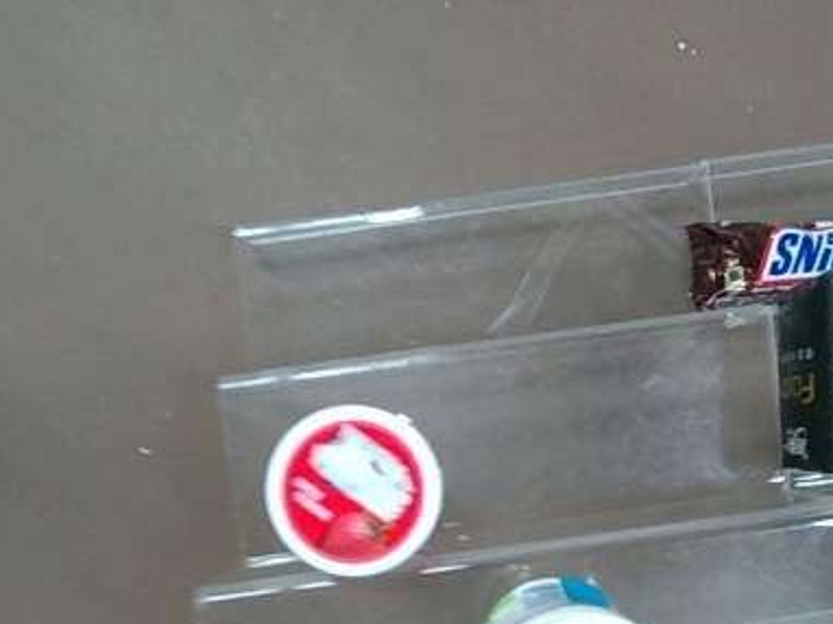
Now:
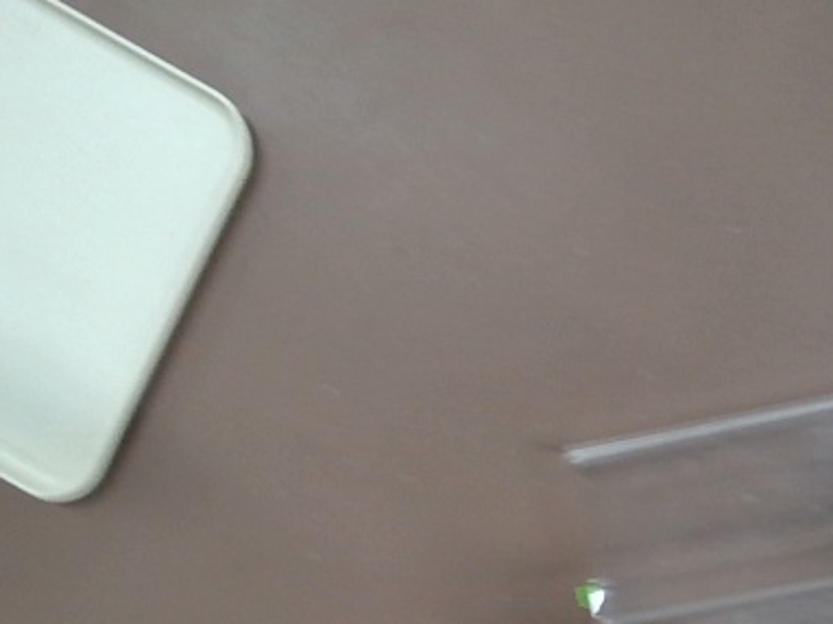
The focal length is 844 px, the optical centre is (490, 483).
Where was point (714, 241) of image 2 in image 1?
[424, 5]
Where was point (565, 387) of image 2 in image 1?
[247, 156]
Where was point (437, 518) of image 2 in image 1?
[86, 301]
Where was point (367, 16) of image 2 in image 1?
out of view
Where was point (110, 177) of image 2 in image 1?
out of view
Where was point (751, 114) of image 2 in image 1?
out of view
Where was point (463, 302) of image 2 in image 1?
[134, 48]
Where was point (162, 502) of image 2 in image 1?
out of view
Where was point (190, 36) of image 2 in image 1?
out of view
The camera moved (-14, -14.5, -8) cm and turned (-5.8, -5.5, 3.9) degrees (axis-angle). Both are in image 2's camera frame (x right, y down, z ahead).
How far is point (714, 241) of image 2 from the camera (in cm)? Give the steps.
Same point in image 1: (424, 5)
Lens distortion: small
Without the rotation = (424, 5) rotated by (5.8, 5.5, -3.9) degrees = (466, -109)
Disparity in y = -109 - 241 = -350 px
Pixels from centre = -109 - 483 = -592 px
Depth = (focal length × move down - pixels from centre × move ahead) / disparity = (844 × (-14.5) - (-592) × (-8)) / (-350) = (-12238 - 4736) / (-350) = -16974 / (-350) = 48.5 cm
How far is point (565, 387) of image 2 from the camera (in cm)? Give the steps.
Same point in image 1: (247, 156)
Lens distortion: small
Without the rotation = (247, 156) rotated by (5.8, 5.5, -3.9) degrees = (299, 78)
Disparity in y = 78 - 387 = -309 px
Pixels from centre = 78 - 483 = -405 px
Depth = (focal length × move down - pixels from centre × move ahead) / disparity = (844 × (-14.5) - (-405) × (-8)) / (-309) = (-12238 - 3240) / (-309) = -15478 / (-309) = 50.1 cm
